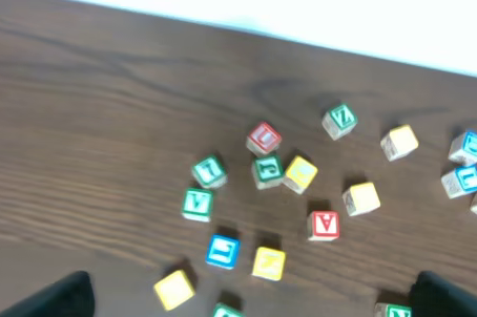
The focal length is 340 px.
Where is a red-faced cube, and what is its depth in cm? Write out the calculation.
Position in the image: (323, 218)
Opposite edges: (307, 226), (338, 226)
Size in pixels = 338 - 307 = 31 px
Real size ≈ 3.6 cm
Distance = focal length · real size / size in pixels = 340 · 3.6 / 31 = 39.5 cm
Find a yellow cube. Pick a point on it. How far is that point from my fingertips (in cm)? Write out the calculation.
Where the fingertips would meet: pixel (245, 291), depth ≈ 9.5 cm
Yellow cube: pixel (173, 289), depth ≈ 35.6 cm
Forward = object depth - fingertip depth = 35.6 - 9.5 = 26.1 cm
Right of the fingertips ≈ -7.8 cm
Down from the fingertips ≈ 9.0 cm
Total distance = √(forward² + right² + down²) = √(26.1² + (-7.8)² + 9.0²) = 28.7 cm
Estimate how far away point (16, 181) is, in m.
0.412
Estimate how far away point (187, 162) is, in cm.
43.5
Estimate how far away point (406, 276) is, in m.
0.407
